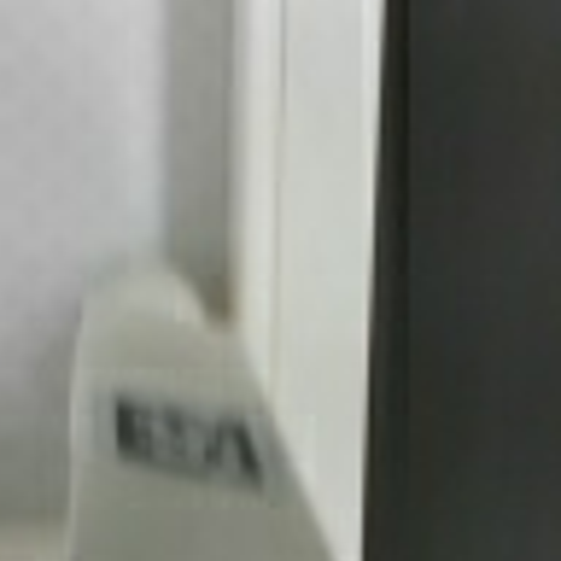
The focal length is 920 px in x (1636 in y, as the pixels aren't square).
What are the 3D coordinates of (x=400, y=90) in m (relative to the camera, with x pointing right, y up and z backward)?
(0.029, 0.026, -0.226)

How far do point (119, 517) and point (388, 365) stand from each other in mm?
126

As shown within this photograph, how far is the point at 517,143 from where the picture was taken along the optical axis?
0.765ft

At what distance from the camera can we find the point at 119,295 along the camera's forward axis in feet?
0.665

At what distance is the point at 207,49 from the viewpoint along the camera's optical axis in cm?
21.2

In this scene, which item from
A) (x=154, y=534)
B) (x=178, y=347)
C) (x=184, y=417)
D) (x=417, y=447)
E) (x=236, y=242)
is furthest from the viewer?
(x=417, y=447)

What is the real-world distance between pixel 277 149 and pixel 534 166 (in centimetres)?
7.7

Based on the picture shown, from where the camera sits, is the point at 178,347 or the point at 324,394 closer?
the point at 178,347

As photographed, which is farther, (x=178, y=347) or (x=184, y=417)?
(x=178, y=347)

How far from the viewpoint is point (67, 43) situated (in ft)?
0.676

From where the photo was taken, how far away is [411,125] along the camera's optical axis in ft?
0.745

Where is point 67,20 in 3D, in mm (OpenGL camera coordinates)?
(-47, 32, -206)

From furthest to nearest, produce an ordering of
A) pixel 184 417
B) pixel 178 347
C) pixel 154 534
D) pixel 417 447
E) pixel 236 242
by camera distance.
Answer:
pixel 417 447 → pixel 236 242 → pixel 178 347 → pixel 184 417 → pixel 154 534

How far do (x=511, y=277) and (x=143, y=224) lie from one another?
9.3 cm

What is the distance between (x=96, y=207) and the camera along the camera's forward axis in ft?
0.689

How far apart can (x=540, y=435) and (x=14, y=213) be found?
0.136 metres

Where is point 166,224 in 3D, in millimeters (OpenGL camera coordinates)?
(-26, 7, -213)

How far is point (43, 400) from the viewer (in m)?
0.211

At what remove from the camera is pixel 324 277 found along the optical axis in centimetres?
19.7

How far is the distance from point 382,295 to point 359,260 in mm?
33

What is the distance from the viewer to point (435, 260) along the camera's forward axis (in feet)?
0.759

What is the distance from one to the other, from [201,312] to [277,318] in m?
0.020

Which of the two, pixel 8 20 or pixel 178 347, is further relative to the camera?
pixel 8 20
